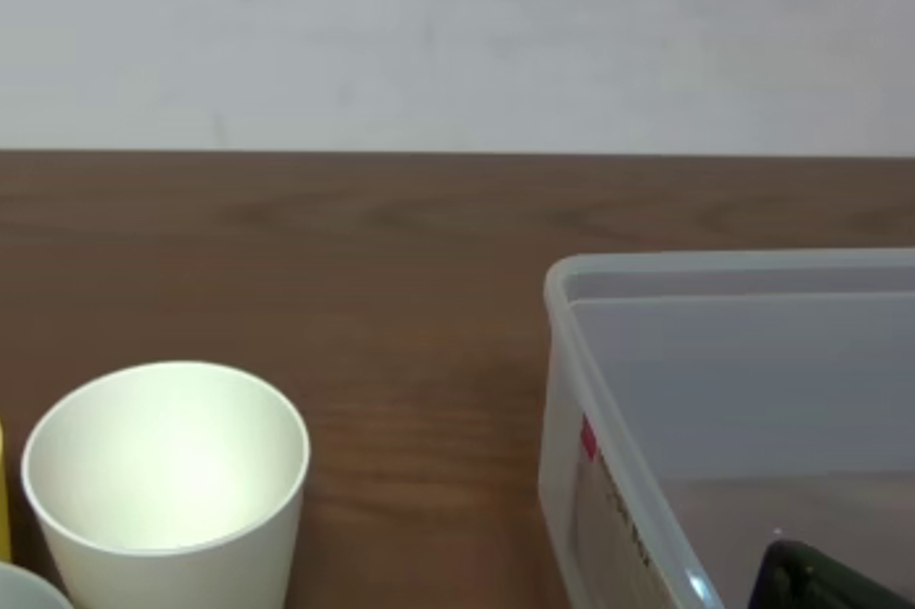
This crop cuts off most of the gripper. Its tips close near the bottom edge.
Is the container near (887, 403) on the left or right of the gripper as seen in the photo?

Confirmed: right.

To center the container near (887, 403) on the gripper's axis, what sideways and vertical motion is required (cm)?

Shift 21.7 cm to the right and 11.4 cm down.

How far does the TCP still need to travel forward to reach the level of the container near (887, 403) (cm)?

Approximately 20.5 cm.

